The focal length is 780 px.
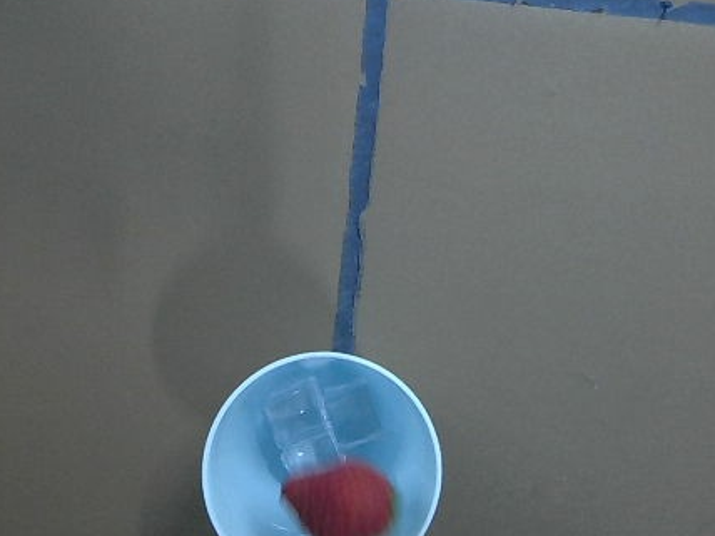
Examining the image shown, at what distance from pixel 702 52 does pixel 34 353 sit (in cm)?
31.6

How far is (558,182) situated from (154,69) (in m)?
0.18

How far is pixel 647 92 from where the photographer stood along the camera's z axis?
1.114 ft

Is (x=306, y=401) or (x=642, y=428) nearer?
(x=306, y=401)

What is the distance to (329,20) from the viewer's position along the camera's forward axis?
0.33 m

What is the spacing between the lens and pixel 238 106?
0.33 meters

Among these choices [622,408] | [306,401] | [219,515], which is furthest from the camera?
[622,408]

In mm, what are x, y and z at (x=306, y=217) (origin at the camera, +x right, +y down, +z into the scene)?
(-22, -21, 332)

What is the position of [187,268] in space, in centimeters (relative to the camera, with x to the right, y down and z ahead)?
(-7.2, 0.0, 32.9)

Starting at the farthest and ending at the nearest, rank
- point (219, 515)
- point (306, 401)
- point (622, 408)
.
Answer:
point (622, 408), point (306, 401), point (219, 515)

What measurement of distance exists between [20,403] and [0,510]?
1.78 inches

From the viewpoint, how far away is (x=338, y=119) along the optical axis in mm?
332

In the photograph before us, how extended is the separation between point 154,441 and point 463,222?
16.1 centimetres

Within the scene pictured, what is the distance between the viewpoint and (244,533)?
0.27 metres

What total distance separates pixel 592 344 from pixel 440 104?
124 millimetres

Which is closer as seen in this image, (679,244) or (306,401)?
(306,401)

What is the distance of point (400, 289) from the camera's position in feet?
1.10

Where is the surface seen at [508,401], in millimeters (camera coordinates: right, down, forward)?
(65, 58, 338)

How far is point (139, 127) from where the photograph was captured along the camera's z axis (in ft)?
1.07

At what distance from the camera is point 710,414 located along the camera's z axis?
0.34 metres

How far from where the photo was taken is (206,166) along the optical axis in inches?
12.95

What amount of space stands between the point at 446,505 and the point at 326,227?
130 mm

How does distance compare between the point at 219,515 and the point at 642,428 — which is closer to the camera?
the point at 219,515
